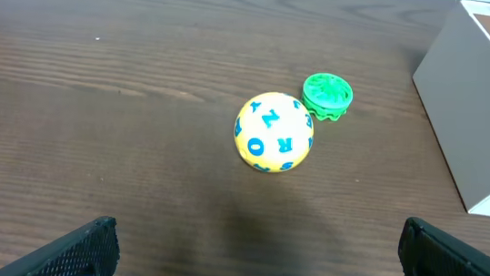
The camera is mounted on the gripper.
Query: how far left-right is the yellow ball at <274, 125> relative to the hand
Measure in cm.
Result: Right by 1.5 centimeters
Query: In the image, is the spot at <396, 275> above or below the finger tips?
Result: Below
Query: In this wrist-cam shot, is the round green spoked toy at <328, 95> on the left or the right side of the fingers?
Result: Right
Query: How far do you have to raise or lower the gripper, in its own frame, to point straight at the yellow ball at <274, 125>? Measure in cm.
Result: Down by 2.1 centimeters
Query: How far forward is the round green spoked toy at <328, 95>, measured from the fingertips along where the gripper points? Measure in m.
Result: 0.217 meters
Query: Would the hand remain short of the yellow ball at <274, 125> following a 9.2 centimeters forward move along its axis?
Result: Yes
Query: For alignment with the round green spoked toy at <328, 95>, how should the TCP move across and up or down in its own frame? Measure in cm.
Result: Right by 7.6 centimeters, down by 3.0 centimeters
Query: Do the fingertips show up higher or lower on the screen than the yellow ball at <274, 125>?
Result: Lower
